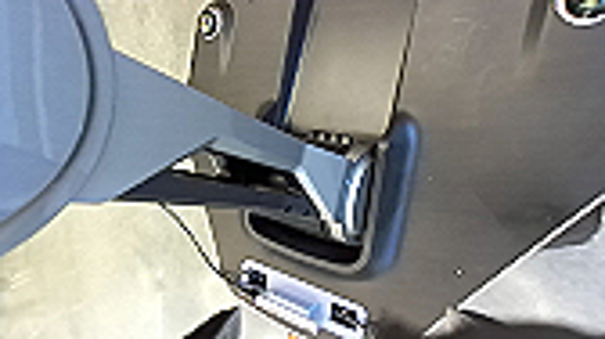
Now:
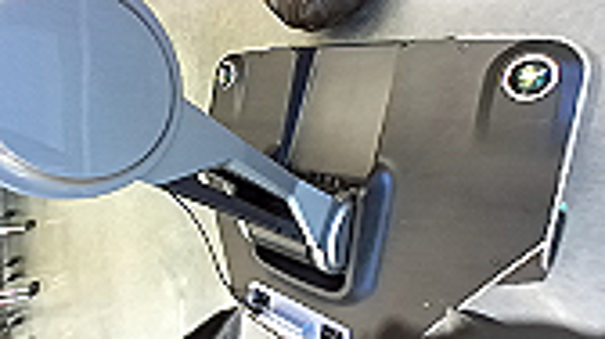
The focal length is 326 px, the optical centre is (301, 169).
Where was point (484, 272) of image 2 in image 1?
[534, 230]
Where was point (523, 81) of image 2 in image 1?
[584, 1]
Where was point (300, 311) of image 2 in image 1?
[304, 290]
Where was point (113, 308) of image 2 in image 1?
[83, 303]
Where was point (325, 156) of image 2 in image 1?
[331, 112]
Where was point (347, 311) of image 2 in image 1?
[362, 288]
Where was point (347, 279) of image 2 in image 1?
[364, 250]
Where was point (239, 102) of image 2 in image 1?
[226, 55]
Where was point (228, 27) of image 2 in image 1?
out of view
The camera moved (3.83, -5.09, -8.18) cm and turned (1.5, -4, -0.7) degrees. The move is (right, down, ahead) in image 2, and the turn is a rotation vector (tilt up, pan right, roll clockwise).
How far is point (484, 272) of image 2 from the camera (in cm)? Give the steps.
In image 1: (534, 230)
Lens distortion: small
Without the rotation = (534, 230) rotated by (-1.5, 4, 0.7) degrees = (571, 246)
Parallax in x = 571 - 484 = 87 px
Pixels from centre = 571 - 301 = 270 px
Depth = (focal length × move right - pixels from centre × move ahead) / parallax = (326 × 3.83 - 270 × (-8.18)) / 87 = (1248.58 - (-2208.6)) / 87 = 3457.18 / 87 = 39.7 cm
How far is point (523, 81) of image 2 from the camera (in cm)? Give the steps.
In image 1: (584, 1)
Lens distortion: small
Without the rotation = (584, 1) rotated by (-1.5, 4, 0.7) degrees = (624, 5)
Parallax in x = 624 - 523 = 101 px
Pixels from centre = 624 - 301 = 323 px
Depth = (focal length × move right - pixels from centre × move ahead) / parallax = (326 × 3.83 - 323 × (-8.18)) / 101 = (1248.58 - (-2642.14)) / 101 = 3890.72 / 101 = 38.5 cm
